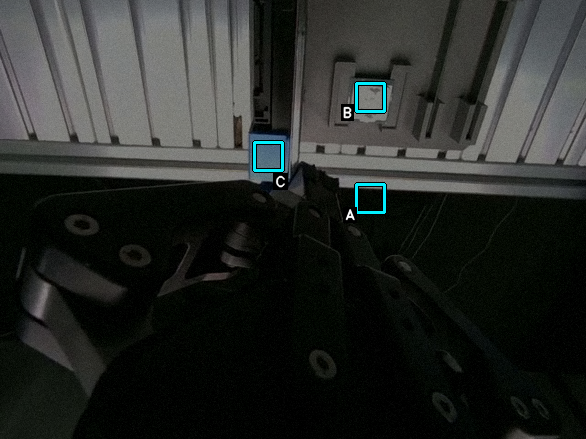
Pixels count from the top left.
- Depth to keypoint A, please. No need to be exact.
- 1325mm or so.
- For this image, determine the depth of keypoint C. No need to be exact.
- Looks like 185mm.
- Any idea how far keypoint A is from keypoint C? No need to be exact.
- 1179mm or so.
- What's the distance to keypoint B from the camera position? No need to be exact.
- Maybe 305mm.
